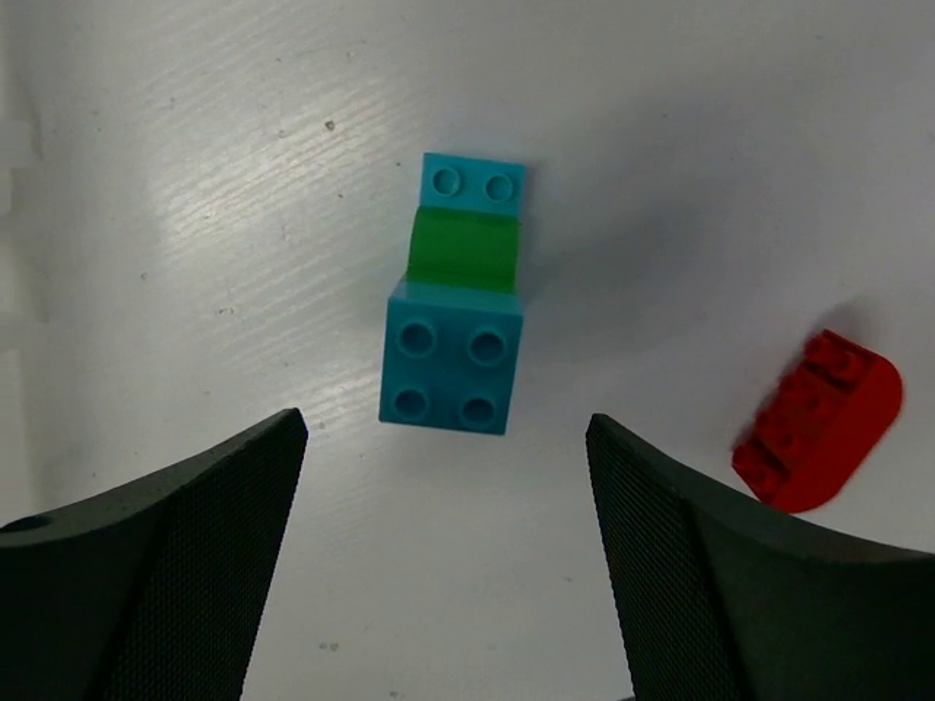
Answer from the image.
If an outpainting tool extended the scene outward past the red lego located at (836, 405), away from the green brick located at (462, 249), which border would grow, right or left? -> right
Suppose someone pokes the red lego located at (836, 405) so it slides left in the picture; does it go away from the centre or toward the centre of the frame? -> toward the centre
